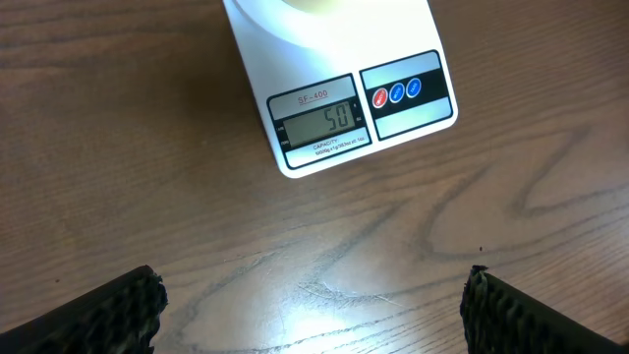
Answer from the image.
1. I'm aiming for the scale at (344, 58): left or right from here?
Pretty sure it's right.
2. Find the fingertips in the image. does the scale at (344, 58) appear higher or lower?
The scale at (344, 58) is higher in the image.
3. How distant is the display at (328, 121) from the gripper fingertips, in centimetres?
Estimated at 16 cm.
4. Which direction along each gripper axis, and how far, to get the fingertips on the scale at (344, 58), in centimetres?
Go 2 cm right, 5 cm up and 18 cm forward.
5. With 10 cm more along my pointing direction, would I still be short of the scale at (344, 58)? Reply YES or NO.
YES
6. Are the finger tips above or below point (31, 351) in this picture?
The finger tips appear above point (31, 351) in the picture.
